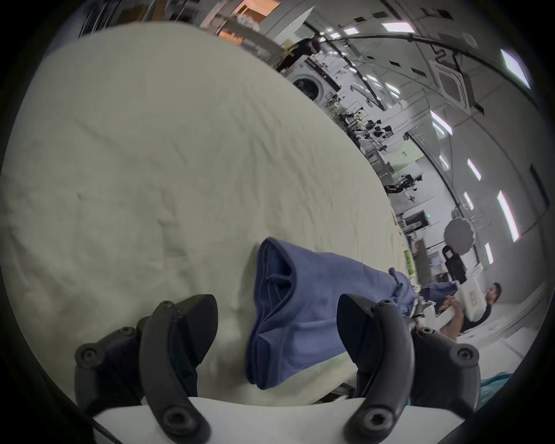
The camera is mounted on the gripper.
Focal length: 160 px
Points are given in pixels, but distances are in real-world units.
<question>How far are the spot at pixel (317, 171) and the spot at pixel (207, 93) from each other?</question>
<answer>Approximately 9.5 in.</answer>
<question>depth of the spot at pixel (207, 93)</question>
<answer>Approximately 7.0 in.</answer>
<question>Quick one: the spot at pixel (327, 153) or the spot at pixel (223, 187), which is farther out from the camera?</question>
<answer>The spot at pixel (327, 153).</answer>
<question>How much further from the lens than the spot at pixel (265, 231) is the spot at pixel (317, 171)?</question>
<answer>Approximately 5.9 in.</answer>
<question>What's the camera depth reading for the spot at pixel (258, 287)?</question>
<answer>Approximately 5.0 in.</answer>
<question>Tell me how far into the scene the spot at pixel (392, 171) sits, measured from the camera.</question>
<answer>Approximately 173.5 in.</answer>
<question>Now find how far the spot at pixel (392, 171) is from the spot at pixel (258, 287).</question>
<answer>Approximately 235.9 in.</answer>
